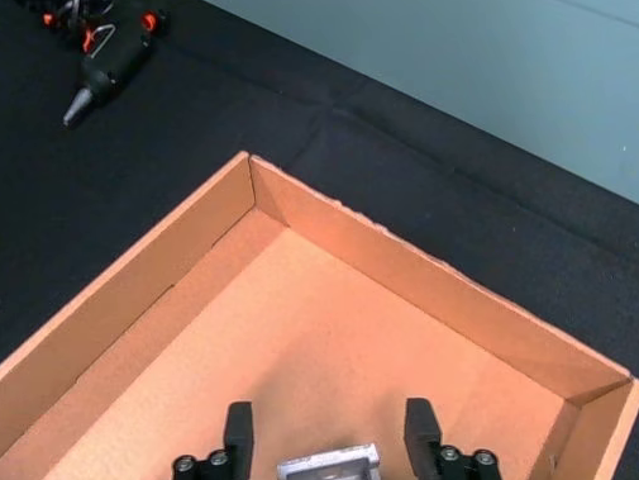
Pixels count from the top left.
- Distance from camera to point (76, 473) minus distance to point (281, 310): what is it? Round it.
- Close to -5 cm.
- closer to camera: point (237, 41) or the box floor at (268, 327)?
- The nearer one is the box floor at (268, 327).
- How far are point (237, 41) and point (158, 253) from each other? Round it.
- About 21 cm apart.
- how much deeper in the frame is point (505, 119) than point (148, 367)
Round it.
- Around 40 cm deeper.
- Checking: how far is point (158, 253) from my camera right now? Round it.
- Roughly 23 cm from the viewpoint.
